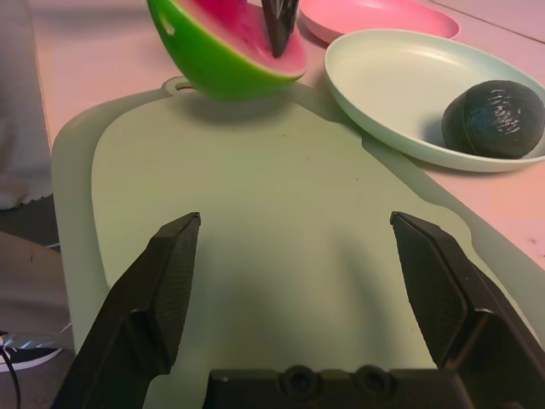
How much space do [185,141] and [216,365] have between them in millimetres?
141

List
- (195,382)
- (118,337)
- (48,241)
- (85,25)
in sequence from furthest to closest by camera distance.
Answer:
(48,241) > (85,25) > (195,382) > (118,337)

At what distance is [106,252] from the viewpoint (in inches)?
6.14

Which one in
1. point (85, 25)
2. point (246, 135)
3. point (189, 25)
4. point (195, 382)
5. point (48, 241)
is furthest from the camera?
point (48, 241)

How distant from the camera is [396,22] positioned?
41.5cm

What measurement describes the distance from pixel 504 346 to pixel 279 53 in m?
0.190

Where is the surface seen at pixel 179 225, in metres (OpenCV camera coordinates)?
(-0.030, 0.007, 0.112)

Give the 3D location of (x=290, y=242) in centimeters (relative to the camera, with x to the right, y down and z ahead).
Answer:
(1.2, 1.9, 17.0)

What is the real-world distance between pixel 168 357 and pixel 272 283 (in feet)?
0.237

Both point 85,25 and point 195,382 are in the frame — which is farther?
point 85,25

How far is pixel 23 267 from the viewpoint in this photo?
1.785 ft

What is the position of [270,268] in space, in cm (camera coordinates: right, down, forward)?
(0.1, 3.0, 15.8)

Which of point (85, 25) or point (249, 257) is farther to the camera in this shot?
point (85, 25)

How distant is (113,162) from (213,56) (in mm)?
86

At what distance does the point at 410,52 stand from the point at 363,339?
30.0 cm

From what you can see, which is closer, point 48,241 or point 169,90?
point 169,90

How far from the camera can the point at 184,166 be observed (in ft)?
0.664

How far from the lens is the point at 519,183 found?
0.220m

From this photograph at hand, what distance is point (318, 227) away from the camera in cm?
17.9

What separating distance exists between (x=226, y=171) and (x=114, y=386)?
0.146 metres

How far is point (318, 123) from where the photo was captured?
0.248m

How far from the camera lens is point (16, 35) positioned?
2.784 ft

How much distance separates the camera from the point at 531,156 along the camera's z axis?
21.8 centimetres
